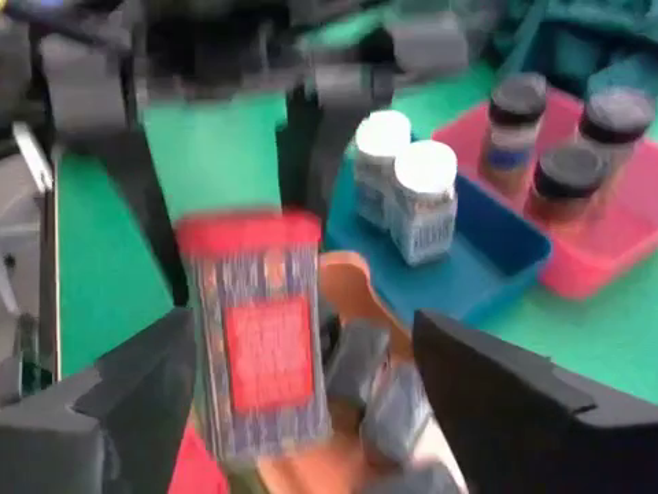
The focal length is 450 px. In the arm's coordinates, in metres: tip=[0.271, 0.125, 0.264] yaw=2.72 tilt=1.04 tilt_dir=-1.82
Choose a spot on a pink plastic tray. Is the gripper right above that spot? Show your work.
Pink plastic tray: pixel (624, 228)
Where the gripper would land: below the image
Gap right in the image ≈ 0.239 m
Gap up in the image ≈ 0.199 m
Image right, in the arm's axes = (cos(yaw), sin(yaw)) = (cos(2.72), sin(2.72)) = (-0.912, 0.409)
Image up, in the arm's axes = (-sin(yaw), cos(yaw)) = (-0.409, -0.912)
Move = gap right · image right + gap up · image up = 0.239 · (-0.912, 0.409) + 0.199 · (-0.409, -0.912) = (-0.299, -0.084) m
Target = tip + move = (0.271, 0.125) + (-0.299, -0.084) = (-0.028, 0.041) m
Distance to move = √((-0.299)² + (-0.084)²) = 0.311 m
Lined up (within 0.02 m)? 0.311 ≥ 0.02, so no
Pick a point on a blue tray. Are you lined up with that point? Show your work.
Blue tray: pixel (466, 286)
Where the gripper would land: below the image
Gap right in the image ≈ 0.096 m
Gap up in the image ≈ 0.162 m
Image right, in the arm's axes = (cos(yaw), sin(yaw)) = (cos(2.72), sin(2.72)) = (-0.912, 0.409)
Image up, in the arm's axes = (-sin(yaw), cos(yaw)) = (-0.409, -0.912)
Move = gap right · image right + gap up · image up = 0.096 · (-0.912, 0.409) + 0.162 · (-0.409, -0.912) = (-0.154, -0.108) m
Target = tip + move = (0.271, 0.125) + (-0.154, -0.108) = (0.117, 0.017) m
Distance to move = √((-0.154)² + (-0.108)²) = 0.188 m
Lined up (within 0.02 m)? 0.188 ≥ 0.02, so no
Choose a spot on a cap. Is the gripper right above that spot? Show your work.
Cap: pixel (572, 169)
Where the gripper would land: below the image
Gap right in the image ≈ 0.168 m
Gap up in the image ≈ 0.185 m
Image right, in the arm's axes = (cos(yaw), sin(yaw)) = (cos(2.72), sin(2.72)) = (-0.912, 0.409)
Image up, in the arm's axes = (-sin(yaw), cos(yaw)) = (-0.409, -0.912)
Move = gap right · image right + gap up · image up = 0.168 · (-0.912, 0.409) + 0.185 · (-0.409, -0.912) = (-0.229, -0.100) m
Target = tip + move = (0.271, 0.125) + (-0.229, -0.100) = (0.042, 0.025) m
Distance to move = √((-0.229)² + (-0.100)²) = 0.250 m
Lined up (within 0.02 m)? 0.250 ≥ 0.02, so no
